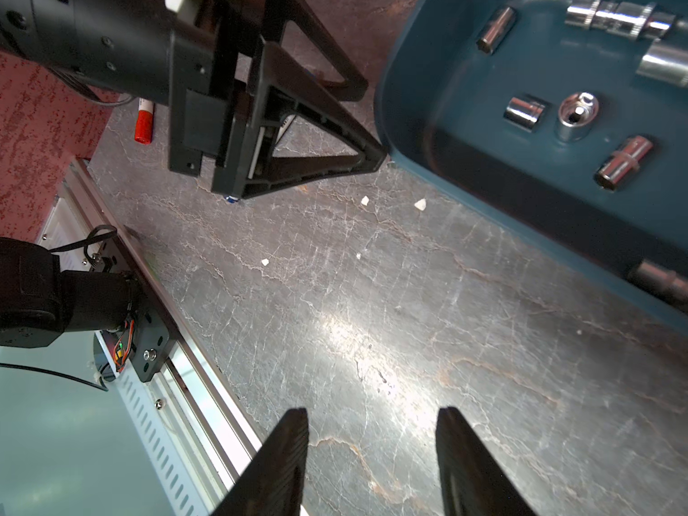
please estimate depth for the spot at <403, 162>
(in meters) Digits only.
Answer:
0.171
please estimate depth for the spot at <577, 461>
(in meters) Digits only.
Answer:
0.165
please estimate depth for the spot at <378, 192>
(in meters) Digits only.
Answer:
0.250
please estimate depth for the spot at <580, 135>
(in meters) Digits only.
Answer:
0.177
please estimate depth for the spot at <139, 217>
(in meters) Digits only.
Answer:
0.425
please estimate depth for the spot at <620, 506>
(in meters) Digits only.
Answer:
0.154
